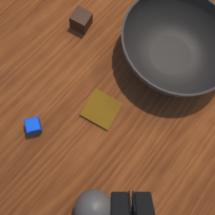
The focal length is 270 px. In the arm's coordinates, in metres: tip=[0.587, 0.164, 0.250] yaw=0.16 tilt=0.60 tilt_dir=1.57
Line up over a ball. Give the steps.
Ball: at (92, 203)
Spot straight below the gripper: (103, 193)
Gap right in the image: about -0.013 m
Gap up in the image: about -0.010 m
Image right, in the arm's axes = (cos(yaw), sin(yaw)) = (cos(0.16), sin(0.16)) = (0.987, 0.159)
Image up, in the arm's axes = (-sin(yaw), cos(yaw)) = (-0.159, 0.987)
Move = gap right * image right + gap up * image up = -0.013 * (0.987, 0.159) + (-0.010) * (-0.159, 0.987) = (-0.011, -0.012) m
New position = tip + move = (0.587, 0.164) + (-0.011, -0.012) = (0.576, 0.152) m
Distance to move = sqrt((-0.011)^2 + (-0.012)^2) = 0.016 m
Lined up to begin with (within 0.02 m)? 0.016 < 0.02, so yes
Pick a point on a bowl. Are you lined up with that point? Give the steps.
Bowl: at (179, 45)
Spot straight below the gripper: (103, 193)
Gap right in the image: about 0.120 m
Gap up in the image: about 0.222 m
Image right, in the arm's axes = (cos(yaw), sin(yaw)) = (cos(0.16), sin(0.16)) = (0.987, 0.159)
Image up, in the arm's axes = (-sin(yaw), cos(yaw)) = (-0.159, 0.987)
Move = gap right * image right + gap up * image up = 0.120 * (0.987, 0.159) + 0.222 * (-0.159, 0.987) = (0.083, 0.238) m
New position = tip + move = (0.587, 0.164) + (0.083, 0.238) = (0.670, 0.402) m
Distance to move = sqrt(0.083^2 + 0.238^2) = 0.252 m
Lined up (within 0.02 m)? 0.252 >= 0.02, so no
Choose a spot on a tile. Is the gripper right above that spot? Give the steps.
Tile: at (101, 109)
Spot straight below the gripper: (103, 193)
Gap right in the image: about -0.002 m
Gap up in the image: about 0.113 m
Image right, in the arm's axes = (cos(yaw), sin(yaw)) = (cos(0.16), sin(0.16)) = (0.987, 0.159)
Image up, in the arm's axes = (-sin(yaw), cos(yaw)) = (-0.159, 0.987)
Move = gap right * image right + gap up * image up = -0.002 * (0.987, 0.159) + 0.113 * (-0.159, 0.987) = (-0.020, 0.111) m
New position = tip + move = (0.587, 0.164) + (-0.020, 0.111) = (0.567, 0.275) m
Distance to move = sqrt((-0.020)^2 + 0.111^2) = 0.113 m
Lined up (within 0.02 m)? 0.113 >= 0.02, so no
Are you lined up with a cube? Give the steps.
Cube: at (33, 125)
Spot straight below the gripper: (103, 193)
Gap right in the image: about -0.091 m
Gap up in the image: about 0.084 m
Image right, in the arm's axes = (cos(yaw), sin(yaw)) = (cos(0.16), sin(0.16)) = (0.987, 0.159)
Image up, in the arm's axes = (-sin(yaw), cos(yaw)) = (-0.159, 0.987)
Move = gap right * image right + gap up * image up = -0.091 * (0.987, 0.159) + 0.084 * (-0.159, 0.987) = (-0.103, 0.068) m
New position = tip + move = (0.587, 0.164) + (-0.103, 0.068) = (0.484, 0.232) m
Distance to move = sqrt((-0.103)^2 + 0.068^2) = 0.123 m
Lined up (within 0.02 m)? 0.123 >= 0.02, so no
